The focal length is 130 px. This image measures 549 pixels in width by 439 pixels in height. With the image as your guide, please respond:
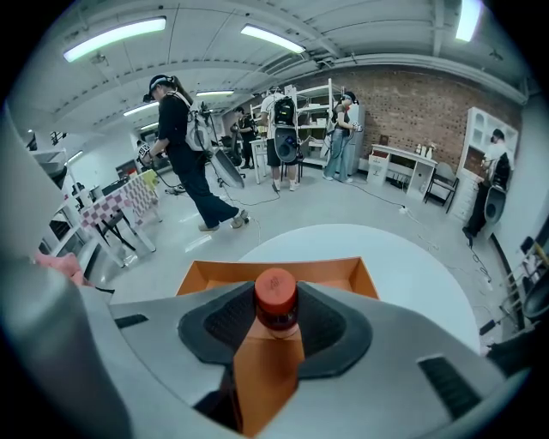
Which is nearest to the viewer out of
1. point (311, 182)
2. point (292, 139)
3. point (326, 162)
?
point (292, 139)

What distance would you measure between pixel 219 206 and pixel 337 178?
7.935ft

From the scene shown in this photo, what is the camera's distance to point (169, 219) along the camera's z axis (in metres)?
1.732

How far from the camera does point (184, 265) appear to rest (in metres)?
1.051

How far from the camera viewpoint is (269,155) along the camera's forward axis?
1835 millimetres

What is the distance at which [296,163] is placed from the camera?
75.58 inches

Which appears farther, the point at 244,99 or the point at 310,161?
the point at 244,99

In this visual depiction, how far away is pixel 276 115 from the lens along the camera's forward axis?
1.423 metres

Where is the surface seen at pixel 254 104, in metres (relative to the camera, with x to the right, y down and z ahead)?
(-0.910, -4.580, 4.180)

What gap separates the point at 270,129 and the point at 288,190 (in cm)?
102.0

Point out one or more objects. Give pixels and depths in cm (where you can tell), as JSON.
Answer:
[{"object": "checked table", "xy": [129, 198]}, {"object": "small bottle", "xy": [277, 303]}, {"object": "person", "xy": [185, 151], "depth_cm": 84.4}]

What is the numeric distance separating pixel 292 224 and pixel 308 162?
2712 millimetres

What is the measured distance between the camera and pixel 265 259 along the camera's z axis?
0.247 meters

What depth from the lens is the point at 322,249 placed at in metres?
0.260

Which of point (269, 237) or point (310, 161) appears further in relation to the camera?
point (310, 161)

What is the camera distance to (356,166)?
9.126 feet

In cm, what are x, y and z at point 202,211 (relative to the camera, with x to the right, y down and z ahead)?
(-75.6, -6.2, 121.1)

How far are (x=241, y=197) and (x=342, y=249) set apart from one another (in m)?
2.069
